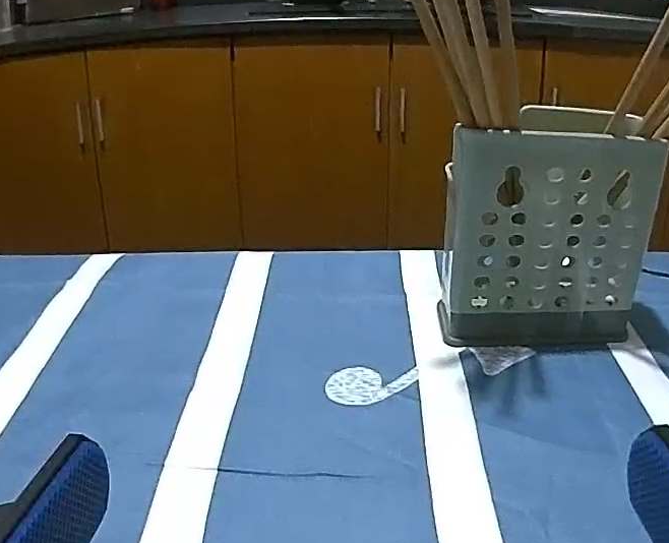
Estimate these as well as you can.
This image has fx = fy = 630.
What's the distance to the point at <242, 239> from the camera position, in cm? Estimated at 163.5 cm.
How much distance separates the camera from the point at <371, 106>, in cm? Maybe 147.3 cm.
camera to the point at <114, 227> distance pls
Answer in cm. Close to 161.8 cm.
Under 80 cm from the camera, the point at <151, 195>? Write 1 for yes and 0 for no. 0
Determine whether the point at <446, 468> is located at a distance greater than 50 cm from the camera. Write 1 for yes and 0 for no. 0
